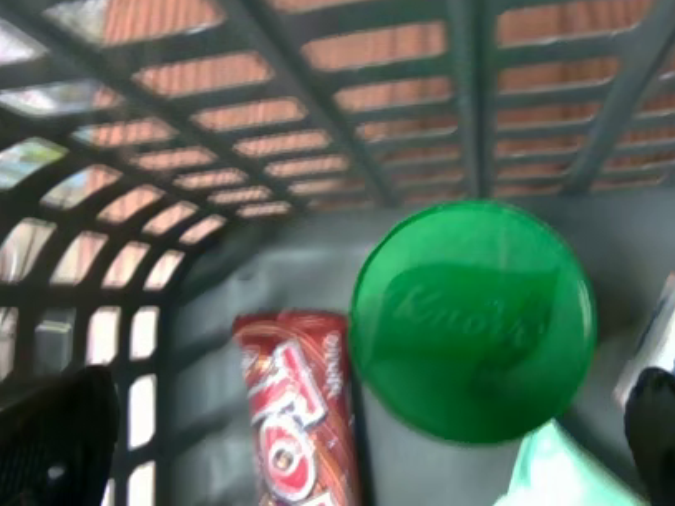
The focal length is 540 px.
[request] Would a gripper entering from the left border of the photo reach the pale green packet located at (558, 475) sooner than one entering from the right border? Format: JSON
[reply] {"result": "no"}
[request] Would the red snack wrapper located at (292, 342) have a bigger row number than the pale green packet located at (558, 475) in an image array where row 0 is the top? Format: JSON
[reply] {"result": "no"}
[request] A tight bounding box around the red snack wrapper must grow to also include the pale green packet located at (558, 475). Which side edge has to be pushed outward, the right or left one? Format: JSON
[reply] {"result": "right"}
